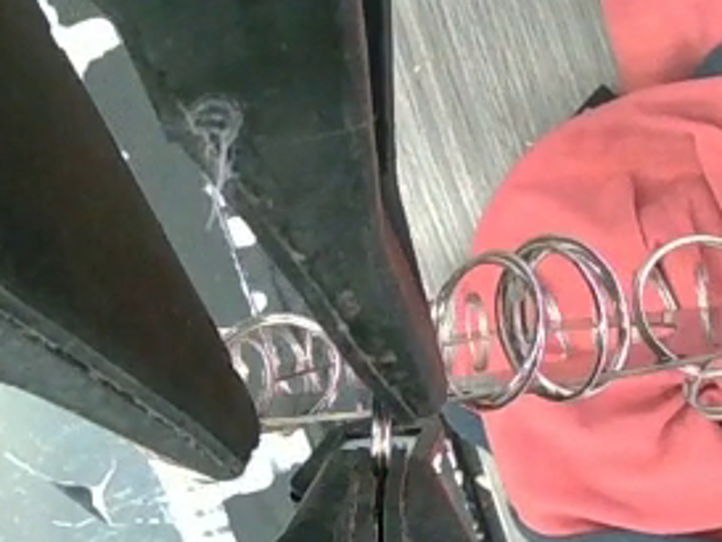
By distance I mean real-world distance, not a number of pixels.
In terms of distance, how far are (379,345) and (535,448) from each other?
0.888 ft

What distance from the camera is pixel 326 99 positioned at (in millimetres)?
79

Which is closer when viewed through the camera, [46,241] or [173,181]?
[46,241]

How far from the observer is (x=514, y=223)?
379mm

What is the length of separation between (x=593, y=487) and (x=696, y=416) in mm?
45

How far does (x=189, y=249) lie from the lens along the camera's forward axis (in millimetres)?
439

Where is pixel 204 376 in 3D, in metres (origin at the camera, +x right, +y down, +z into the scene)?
(-0.019, 0.013, 0.127)

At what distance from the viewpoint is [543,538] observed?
15.05 inches

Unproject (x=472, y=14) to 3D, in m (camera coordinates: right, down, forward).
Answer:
(0.043, -0.099, 0.408)

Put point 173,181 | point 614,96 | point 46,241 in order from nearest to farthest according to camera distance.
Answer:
point 46,241 < point 614,96 < point 173,181

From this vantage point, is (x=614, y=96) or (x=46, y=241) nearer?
(x=46, y=241)

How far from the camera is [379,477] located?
12.7 cm

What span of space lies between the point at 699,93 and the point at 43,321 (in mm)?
305

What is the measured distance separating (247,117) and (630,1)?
32.8cm

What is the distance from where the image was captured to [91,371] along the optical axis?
104mm

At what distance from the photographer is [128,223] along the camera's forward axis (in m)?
0.12

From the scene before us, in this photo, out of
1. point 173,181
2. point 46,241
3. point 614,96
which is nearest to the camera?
point 46,241

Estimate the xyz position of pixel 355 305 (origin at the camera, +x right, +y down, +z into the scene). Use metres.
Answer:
(0.000, 0.004, 0.104)

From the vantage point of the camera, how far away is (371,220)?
0.310 ft

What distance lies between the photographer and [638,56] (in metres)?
0.38

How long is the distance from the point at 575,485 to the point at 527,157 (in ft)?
0.40

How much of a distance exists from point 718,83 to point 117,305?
0.958 ft

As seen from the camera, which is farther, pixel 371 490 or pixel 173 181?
pixel 173 181
